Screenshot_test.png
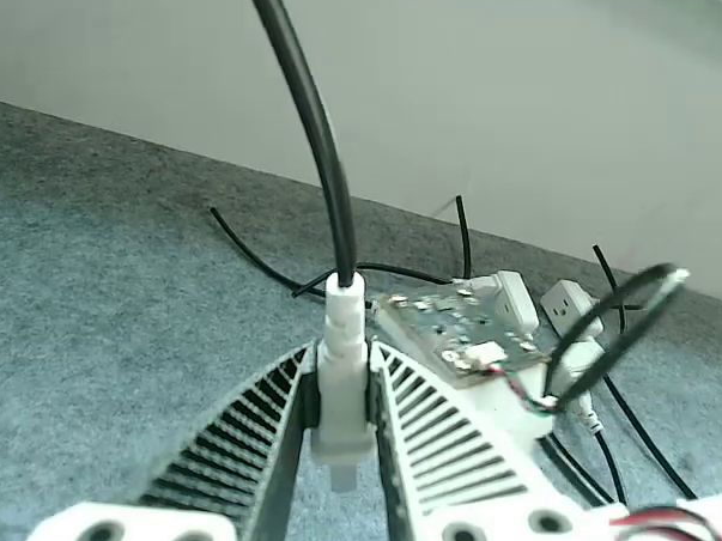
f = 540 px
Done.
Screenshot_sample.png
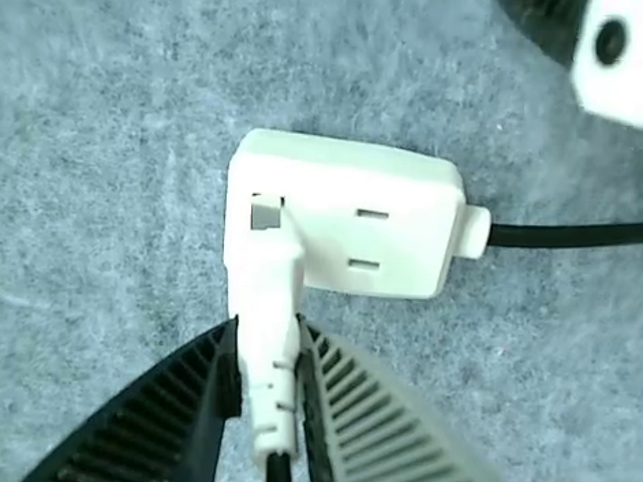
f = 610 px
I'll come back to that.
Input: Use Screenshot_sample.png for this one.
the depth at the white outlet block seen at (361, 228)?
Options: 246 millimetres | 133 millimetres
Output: 133 millimetres
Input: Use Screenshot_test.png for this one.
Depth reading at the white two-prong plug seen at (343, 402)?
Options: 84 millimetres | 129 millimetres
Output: 129 millimetres
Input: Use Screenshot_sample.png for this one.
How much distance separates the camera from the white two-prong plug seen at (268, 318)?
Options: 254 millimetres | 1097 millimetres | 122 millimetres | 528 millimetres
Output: 122 millimetres
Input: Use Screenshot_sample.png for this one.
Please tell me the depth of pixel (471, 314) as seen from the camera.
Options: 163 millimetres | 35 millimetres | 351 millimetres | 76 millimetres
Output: 163 millimetres
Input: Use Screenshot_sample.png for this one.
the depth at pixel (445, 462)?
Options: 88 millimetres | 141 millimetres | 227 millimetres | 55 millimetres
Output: 88 millimetres
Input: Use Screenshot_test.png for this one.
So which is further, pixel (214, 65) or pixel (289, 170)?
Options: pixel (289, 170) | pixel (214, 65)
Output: pixel (289, 170)
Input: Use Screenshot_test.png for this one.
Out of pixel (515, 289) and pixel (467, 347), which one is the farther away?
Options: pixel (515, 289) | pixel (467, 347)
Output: pixel (515, 289)
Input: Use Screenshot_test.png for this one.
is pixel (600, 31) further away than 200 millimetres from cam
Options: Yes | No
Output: Yes
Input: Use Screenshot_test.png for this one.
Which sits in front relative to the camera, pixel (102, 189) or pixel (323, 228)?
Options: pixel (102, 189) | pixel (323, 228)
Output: pixel (102, 189)
